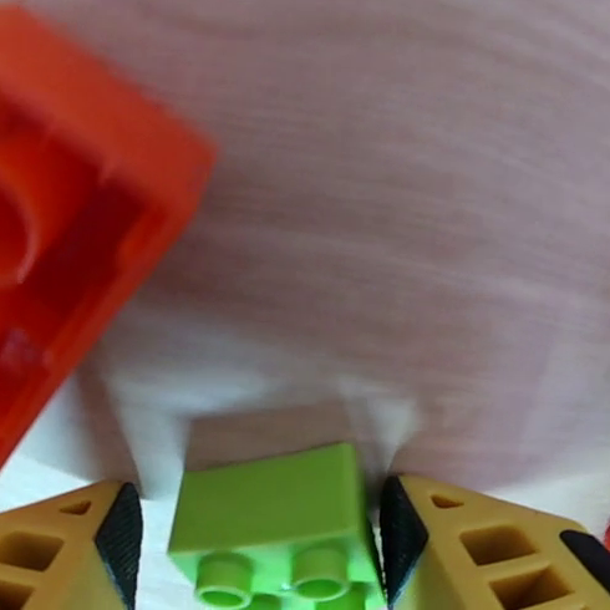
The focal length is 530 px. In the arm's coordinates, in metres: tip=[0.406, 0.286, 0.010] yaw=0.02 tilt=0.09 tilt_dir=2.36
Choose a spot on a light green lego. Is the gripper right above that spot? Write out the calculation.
Light green lego: at (269, 534)
Going straight down, the gripper lands at: (265, 505)
Gap right in the picture: about 0.001 m
Gap up in the picture: about 0.012 m (measured in the arm's xy plane; from this camera angle, the point appears below the landing spot)
Picture right, in the arm's axes = (cos(yaw), sin(yaw)) = (cos(0.02), sin(0.02)) = (1.000, 0.020)
Picture up, in the arm's axes = (-sin(yaw), cos(yaw)) = (-0.020, 1.000)
Move = gap right * picture right + gap up * picture up = 0.001 * (1.000, 0.020) + 0.012 * (-0.020, 1.000) = (0.001, 0.012) m
New position = tip + move = (0.406, 0.286) + (0.001, 0.012) = (0.407, 0.298) m
Distance to move = sqrt(0.001^2 + 0.012^2) = 0.012 m
Lined up (within 0.02 m)? 0.012 < 0.02, so yes
